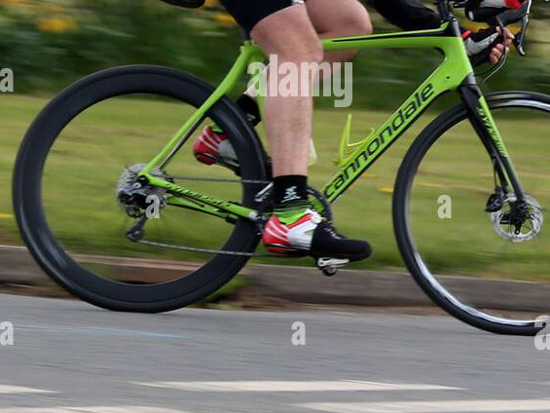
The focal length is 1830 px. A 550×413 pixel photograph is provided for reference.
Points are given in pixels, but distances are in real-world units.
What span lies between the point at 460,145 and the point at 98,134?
1.38m

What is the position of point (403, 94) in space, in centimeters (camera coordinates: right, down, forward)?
(85, -74, 1209)

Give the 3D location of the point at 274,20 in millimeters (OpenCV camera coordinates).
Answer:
(-4, -671, 6610)

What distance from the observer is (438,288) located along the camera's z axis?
6.96 m

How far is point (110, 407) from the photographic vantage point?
17.6 ft

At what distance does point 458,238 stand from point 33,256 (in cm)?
163

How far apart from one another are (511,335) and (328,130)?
1.20 meters

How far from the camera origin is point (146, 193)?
7.02 meters

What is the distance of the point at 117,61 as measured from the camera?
43.8 ft

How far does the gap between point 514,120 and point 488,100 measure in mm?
191

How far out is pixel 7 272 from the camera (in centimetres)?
781

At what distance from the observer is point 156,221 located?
23.1ft

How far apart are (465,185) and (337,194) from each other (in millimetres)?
513

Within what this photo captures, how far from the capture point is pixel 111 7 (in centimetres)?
1329

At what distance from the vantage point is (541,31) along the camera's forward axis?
1373 cm

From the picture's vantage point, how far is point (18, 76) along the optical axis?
13.2 metres

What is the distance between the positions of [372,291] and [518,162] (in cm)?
110

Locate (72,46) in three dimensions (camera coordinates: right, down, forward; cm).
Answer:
(-147, -116, 1330)
